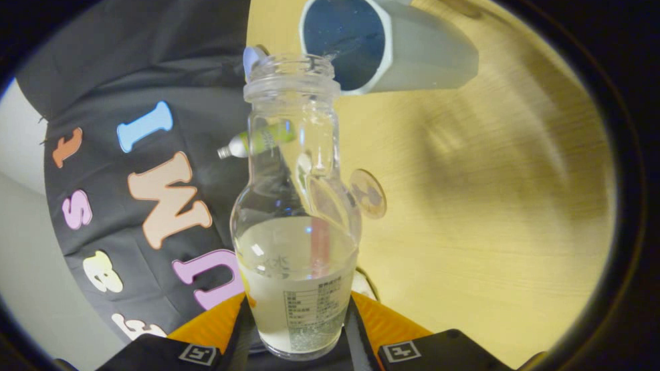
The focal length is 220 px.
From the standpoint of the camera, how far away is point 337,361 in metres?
0.495

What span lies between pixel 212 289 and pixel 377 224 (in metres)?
0.799

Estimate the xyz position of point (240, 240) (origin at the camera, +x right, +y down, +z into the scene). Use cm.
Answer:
(-3.9, 2.8, 8.8)

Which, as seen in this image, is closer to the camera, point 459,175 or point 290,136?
point 290,136

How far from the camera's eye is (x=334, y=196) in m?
0.093

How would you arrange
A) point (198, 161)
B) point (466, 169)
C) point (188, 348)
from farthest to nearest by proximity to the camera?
1. point (198, 161)
2. point (466, 169)
3. point (188, 348)

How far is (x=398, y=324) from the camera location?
0.300 ft

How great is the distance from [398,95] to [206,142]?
782mm

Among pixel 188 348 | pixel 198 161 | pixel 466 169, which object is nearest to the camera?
pixel 188 348

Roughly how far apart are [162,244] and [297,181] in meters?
0.935

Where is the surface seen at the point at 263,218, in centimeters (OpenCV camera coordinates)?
(-2.7, 1.5, 8.5)

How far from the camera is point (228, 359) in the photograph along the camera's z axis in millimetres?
56

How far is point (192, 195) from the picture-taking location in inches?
29.23

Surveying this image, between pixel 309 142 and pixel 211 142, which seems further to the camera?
pixel 211 142

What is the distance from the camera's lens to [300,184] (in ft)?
0.289

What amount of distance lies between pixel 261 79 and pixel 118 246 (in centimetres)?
109.9

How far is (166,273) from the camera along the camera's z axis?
0.667 m

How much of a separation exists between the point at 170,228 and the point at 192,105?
23.89 inches

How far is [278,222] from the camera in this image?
3.31 inches

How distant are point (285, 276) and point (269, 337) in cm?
6.7

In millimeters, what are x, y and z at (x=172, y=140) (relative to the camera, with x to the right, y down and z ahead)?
(-635, -235, 721)

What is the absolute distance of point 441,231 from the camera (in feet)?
0.867

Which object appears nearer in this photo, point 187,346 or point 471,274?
point 187,346
